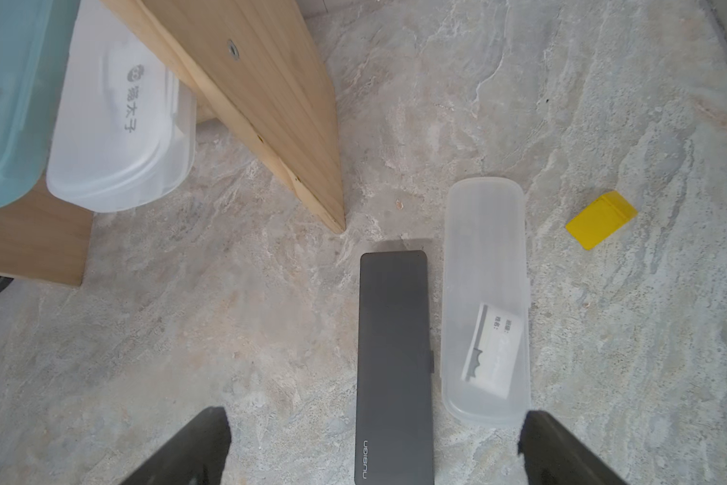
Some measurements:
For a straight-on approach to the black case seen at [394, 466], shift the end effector one inch to the right and eight inches down.
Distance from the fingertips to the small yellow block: twelve inches.
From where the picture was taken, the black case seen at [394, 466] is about eleven inches away.
